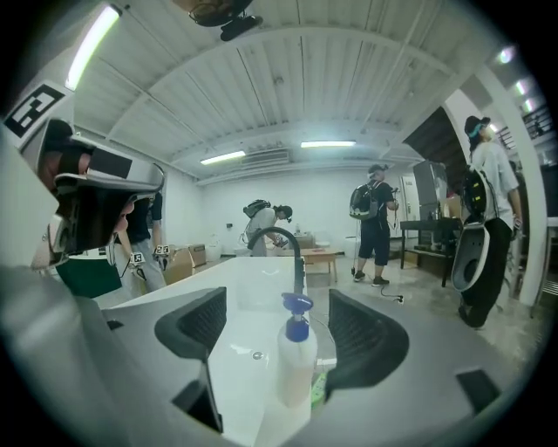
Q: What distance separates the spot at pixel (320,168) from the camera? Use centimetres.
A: 354
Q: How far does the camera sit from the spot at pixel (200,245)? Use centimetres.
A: 305
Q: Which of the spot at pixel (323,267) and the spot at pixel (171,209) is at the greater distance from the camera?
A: spot at pixel (171,209)
